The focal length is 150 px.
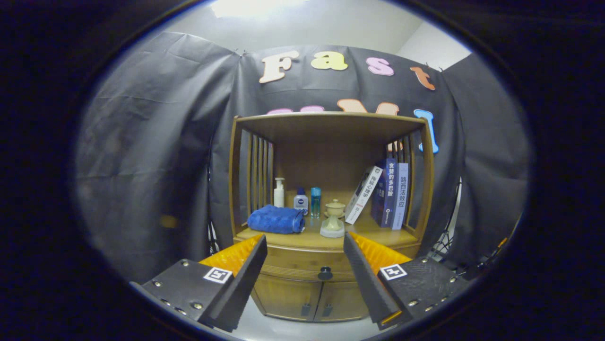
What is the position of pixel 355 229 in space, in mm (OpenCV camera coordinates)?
(167, 202, 473)

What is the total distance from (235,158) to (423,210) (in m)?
0.547

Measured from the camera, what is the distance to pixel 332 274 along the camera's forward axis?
33.1 centimetres

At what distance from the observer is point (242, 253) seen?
0.331 feet

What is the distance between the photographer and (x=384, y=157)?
0.664 metres

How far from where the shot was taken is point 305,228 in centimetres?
48.8

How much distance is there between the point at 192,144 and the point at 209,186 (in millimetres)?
270

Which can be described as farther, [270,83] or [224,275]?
[270,83]

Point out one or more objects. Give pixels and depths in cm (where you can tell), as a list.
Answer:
- cabinet (331,189): 70.2 cm
- shut drawer (302,263): 35.1 cm
- ceiling (255,7)
- cloth wall (156,156)

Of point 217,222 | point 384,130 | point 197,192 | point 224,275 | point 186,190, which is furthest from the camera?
point 217,222

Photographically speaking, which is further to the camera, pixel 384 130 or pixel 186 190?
pixel 186 190

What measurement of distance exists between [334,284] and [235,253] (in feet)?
1.330

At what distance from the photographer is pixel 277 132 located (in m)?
0.516

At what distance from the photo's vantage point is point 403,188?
42.1 centimetres

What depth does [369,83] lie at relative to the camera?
68.0 cm

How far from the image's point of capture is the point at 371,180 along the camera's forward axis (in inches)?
20.02

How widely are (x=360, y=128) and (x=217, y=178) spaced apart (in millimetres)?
716

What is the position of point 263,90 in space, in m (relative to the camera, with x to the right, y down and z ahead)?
(-0.249, -0.587, 0.763)
